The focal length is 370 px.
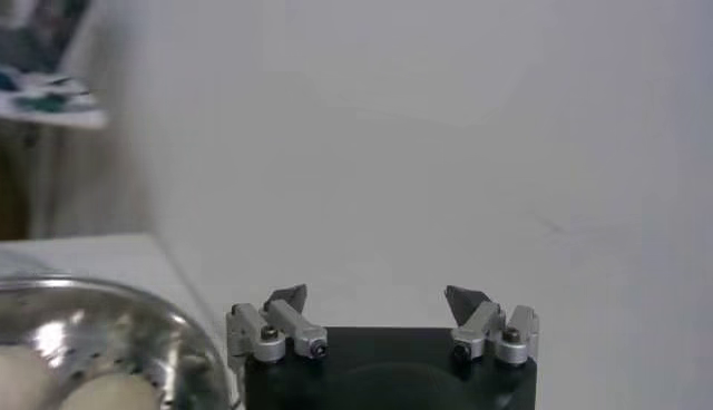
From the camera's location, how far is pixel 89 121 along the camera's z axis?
28.93 inches

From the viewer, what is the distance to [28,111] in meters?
0.656

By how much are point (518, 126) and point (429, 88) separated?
0.345ft

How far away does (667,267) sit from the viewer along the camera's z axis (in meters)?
0.264

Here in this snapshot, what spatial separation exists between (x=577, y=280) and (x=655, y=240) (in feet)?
0.205

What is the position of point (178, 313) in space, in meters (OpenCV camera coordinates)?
(-0.191, 0.112, 0.381)

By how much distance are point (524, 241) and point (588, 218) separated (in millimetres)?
55

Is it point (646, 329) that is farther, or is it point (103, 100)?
point (103, 100)

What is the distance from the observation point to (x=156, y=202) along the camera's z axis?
83.1 cm

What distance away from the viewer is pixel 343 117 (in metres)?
0.467

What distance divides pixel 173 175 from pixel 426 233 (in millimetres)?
618

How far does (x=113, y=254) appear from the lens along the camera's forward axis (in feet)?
2.381

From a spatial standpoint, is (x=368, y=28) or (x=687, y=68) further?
(x=368, y=28)

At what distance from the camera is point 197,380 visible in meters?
0.338

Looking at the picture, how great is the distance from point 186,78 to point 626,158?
0.758 metres

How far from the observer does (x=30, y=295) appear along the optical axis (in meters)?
0.350

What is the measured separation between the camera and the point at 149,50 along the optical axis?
2.772ft

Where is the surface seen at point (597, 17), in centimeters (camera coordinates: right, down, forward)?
(19.3, -15.4, 29.4)

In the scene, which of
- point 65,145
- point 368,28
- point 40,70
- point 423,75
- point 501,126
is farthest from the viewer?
point 65,145

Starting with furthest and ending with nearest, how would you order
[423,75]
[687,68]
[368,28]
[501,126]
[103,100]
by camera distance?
[103,100] → [368,28] → [423,75] → [501,126] → [687,68]

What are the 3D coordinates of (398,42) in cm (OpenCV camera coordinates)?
(4.3, -18.6, 41.3)

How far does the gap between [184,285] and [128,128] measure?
46.9 centimetres

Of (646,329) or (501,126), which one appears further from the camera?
(501,126)
